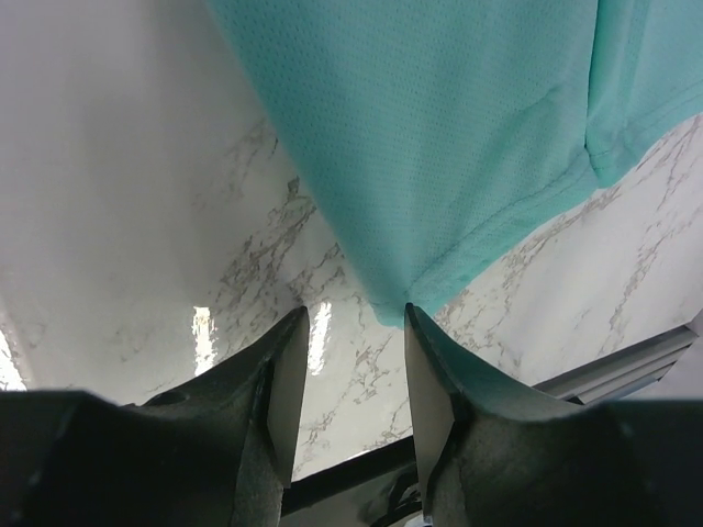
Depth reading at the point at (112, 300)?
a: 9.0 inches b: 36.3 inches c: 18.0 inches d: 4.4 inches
d

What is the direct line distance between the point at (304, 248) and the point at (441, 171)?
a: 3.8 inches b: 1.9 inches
b

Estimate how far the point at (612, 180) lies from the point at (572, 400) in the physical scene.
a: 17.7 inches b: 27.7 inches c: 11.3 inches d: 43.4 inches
c

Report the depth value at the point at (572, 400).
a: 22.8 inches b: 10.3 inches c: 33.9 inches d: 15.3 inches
d

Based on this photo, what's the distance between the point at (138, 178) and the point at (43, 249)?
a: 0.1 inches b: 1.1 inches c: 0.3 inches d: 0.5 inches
b

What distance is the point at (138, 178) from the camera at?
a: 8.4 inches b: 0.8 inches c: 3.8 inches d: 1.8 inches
c

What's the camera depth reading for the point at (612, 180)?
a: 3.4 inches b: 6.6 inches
b

